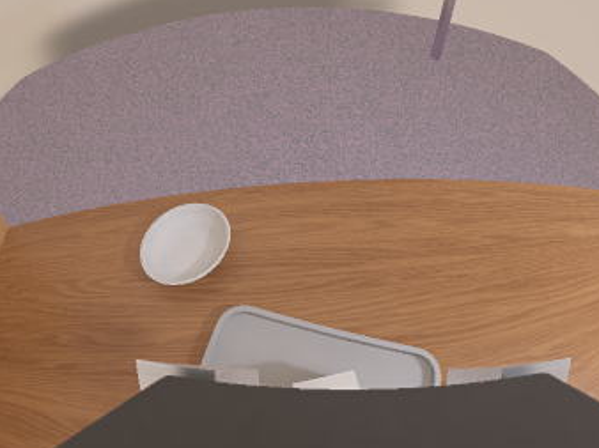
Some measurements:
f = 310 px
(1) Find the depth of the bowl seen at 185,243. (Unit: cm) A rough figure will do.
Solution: 32 centimeters
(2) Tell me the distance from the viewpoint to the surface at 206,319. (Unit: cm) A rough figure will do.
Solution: 27 centimeters
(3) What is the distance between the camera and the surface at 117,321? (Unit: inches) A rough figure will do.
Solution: 11 inches
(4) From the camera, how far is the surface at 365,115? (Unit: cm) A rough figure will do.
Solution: 163 centimeters
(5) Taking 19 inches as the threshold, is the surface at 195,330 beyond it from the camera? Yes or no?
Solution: no
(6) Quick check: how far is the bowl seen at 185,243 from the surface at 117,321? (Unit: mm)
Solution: 112 millimeters
